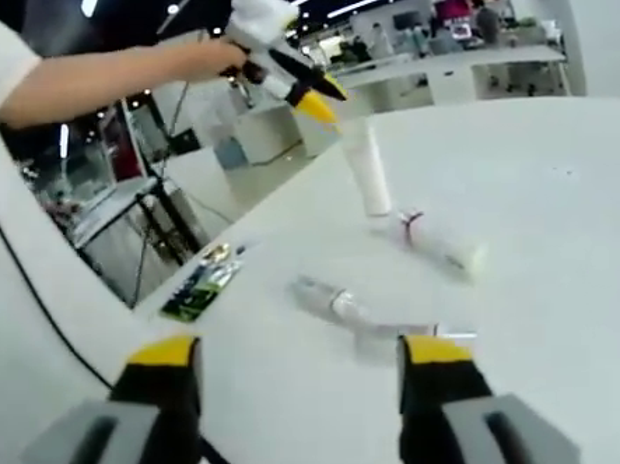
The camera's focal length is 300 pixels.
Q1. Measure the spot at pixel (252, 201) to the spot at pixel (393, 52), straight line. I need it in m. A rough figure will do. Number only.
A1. 4.3

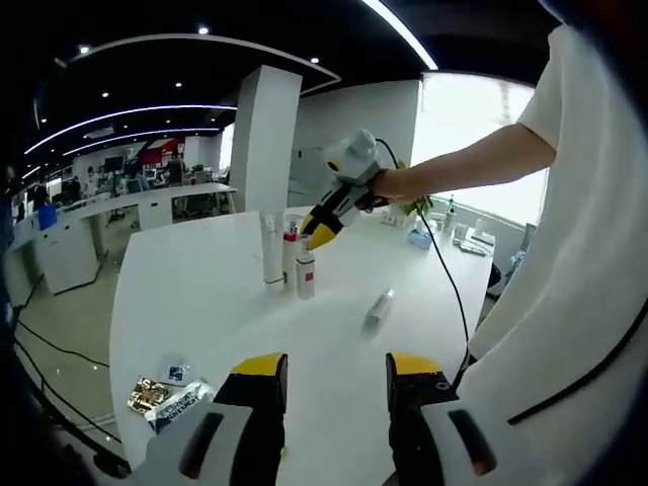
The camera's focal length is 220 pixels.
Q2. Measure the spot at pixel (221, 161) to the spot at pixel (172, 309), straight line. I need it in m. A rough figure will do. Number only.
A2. 5.9

